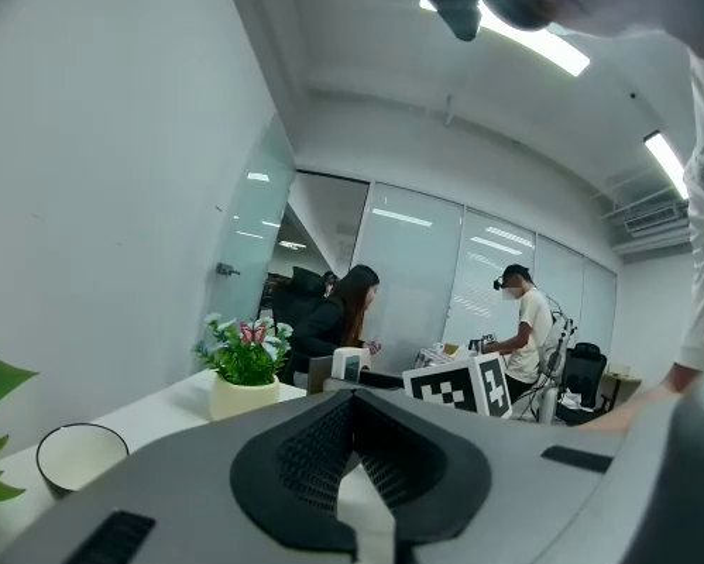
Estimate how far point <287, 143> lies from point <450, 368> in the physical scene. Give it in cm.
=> 237.2 cm
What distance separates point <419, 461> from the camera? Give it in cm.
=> 6.2 cm
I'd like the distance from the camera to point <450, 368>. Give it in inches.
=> 6.4 in
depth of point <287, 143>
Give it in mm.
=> 1880 mm
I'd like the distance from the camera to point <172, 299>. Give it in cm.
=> 104.2 cm
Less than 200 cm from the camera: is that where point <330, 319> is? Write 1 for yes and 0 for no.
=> 1
